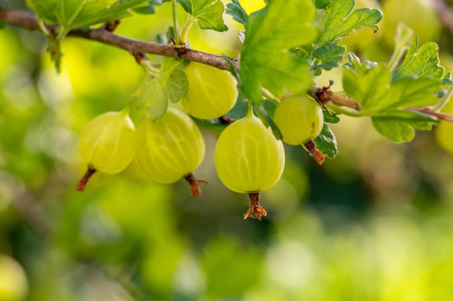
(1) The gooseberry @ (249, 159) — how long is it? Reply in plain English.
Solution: close to 2.7 centimetres
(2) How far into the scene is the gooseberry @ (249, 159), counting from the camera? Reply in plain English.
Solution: 19.9 centimetres from the camera.
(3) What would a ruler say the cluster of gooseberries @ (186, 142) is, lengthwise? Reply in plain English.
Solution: 6.2 centimetres end to end.
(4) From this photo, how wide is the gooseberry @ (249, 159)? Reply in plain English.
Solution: The gooseberry @ (249, 159): about 1.7 centimetres.
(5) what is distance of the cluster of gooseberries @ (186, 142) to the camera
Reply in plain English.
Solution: Looks like 21.6 centimetres.
